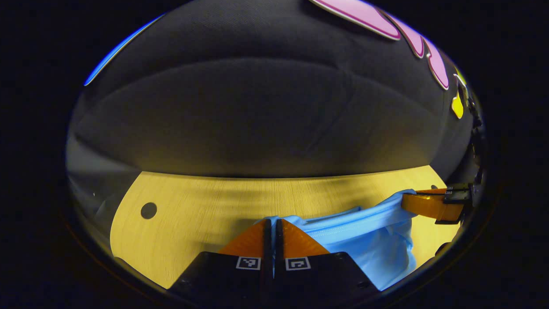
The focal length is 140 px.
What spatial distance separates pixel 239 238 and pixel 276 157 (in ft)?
0.54

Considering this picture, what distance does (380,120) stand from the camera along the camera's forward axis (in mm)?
161

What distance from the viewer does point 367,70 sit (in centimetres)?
9.8

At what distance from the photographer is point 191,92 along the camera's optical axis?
0.12 metres

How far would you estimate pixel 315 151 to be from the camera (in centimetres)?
22.3

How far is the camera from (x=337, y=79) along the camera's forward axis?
0.11 metres

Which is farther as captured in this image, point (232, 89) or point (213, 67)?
point (232, 89)

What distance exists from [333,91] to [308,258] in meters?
0.17

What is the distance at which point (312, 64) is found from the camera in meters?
0.10

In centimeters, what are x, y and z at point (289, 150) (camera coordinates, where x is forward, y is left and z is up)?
(21.9, -2.4, 0.7)

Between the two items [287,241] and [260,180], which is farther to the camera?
[260,180]

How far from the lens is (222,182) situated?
0.30 meters

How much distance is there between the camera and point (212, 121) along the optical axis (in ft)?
0.53

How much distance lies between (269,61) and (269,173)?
232 mm

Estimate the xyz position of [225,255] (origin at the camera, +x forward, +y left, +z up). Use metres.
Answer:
(0.061, 0.030, -0.069)

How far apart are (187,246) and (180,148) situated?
19.8cm

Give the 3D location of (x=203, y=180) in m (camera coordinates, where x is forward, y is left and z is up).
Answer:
(0.300, 0.169, -0.068)

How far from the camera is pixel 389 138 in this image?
19.6cm

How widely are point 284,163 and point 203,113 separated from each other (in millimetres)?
165

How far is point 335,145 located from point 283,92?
13.3cm

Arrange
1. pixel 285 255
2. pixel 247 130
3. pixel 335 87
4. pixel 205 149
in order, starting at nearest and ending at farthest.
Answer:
pixel 285 255 → pixel 335 87 → pixel 247 130 → pixel 205 149

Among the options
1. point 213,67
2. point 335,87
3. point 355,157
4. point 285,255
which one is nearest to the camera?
point 285,255

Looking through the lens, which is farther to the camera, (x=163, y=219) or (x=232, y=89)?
(x=163, y=219)
